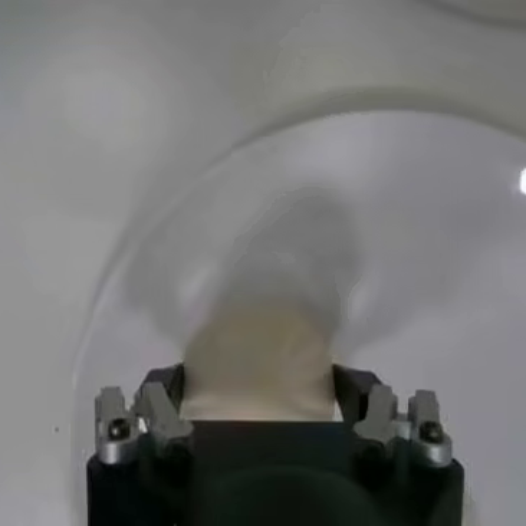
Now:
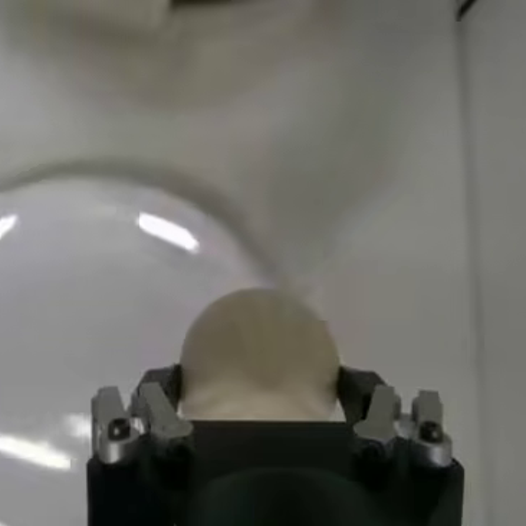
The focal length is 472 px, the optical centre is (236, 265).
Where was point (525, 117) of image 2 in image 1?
out of view
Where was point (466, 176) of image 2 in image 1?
out of view
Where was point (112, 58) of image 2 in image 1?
out of view
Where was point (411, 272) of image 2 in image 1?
out of view
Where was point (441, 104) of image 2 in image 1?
out of view
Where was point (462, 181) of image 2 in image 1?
out of view
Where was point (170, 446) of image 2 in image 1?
on the gripper
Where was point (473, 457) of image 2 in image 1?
out of view
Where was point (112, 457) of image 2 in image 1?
on the gripper
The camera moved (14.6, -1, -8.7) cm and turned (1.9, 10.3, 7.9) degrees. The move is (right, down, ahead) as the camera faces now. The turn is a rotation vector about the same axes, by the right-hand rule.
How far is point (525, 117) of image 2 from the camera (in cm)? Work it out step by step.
Same point in image 1: out of view, so can't triangulate
Depth ≈ 35.2 cm
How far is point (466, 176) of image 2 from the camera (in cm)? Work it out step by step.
Same point in image 1: out of view, so can't triangulate
Depth ≈ 40.7 cm
